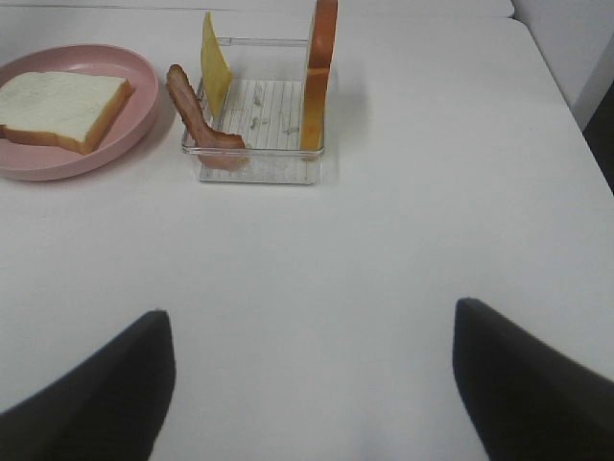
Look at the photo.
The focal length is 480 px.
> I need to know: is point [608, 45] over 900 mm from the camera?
no
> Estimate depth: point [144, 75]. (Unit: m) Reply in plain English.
Seen from the camera, point [144, 75] lies at a depth of 0.56 m.
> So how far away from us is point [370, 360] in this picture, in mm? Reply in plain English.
Seen from the camera, point [370, 360] lies at a depth of 360 mm.
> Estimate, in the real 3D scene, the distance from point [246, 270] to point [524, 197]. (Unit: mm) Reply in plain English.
Between point [246, 270] and point [524, 197], the distance is 275 mm.
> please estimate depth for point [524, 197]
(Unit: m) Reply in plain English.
Point [524, 197] appears at a camera distance of 0.47 m.
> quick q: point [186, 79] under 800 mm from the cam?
yes
